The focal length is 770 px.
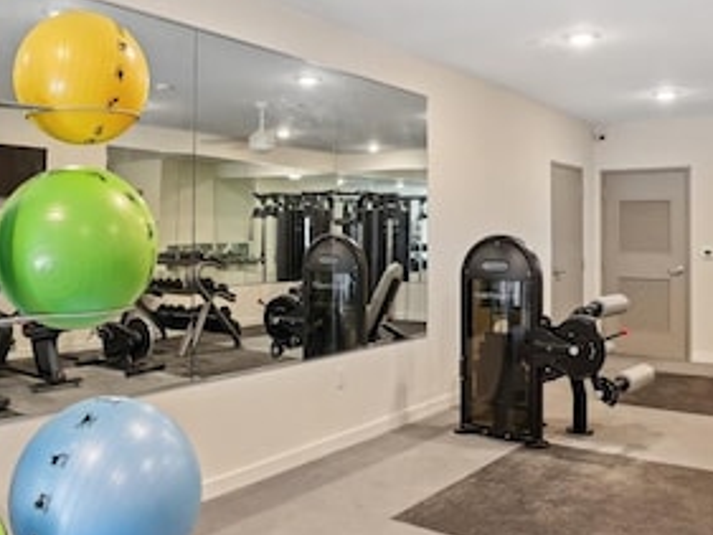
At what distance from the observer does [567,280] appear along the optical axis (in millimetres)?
8823

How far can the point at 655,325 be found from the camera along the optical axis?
9.13 meters

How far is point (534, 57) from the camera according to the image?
598cm

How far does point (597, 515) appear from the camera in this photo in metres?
3.91

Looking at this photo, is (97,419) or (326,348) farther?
(326,348)

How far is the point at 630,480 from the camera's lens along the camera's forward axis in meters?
4.49

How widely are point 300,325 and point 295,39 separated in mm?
1760

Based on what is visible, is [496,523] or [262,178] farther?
[262,178]

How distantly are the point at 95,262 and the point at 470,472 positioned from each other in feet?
9.79

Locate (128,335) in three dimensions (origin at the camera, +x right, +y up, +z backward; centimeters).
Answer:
(-115, -35, -379)

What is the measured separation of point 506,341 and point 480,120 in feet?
7.32

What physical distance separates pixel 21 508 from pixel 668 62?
5717 millimetres

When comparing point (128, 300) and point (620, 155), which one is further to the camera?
point (620, 155)

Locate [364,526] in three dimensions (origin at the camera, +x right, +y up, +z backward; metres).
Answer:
(0.03, -1.26, -3.70)

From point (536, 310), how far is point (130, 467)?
3695 mm

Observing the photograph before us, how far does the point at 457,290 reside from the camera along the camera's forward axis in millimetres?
6323

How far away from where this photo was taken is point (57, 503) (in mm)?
2127

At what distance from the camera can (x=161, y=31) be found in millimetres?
3921

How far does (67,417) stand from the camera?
2318mm

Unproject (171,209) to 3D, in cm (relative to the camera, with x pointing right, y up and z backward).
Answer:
(-97, 30, -399)

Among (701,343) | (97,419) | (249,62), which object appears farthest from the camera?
(701,343)

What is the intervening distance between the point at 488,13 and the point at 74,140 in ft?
10.1

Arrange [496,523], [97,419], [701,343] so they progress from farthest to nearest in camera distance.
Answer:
[701,343]
[496,523]
[97,419]
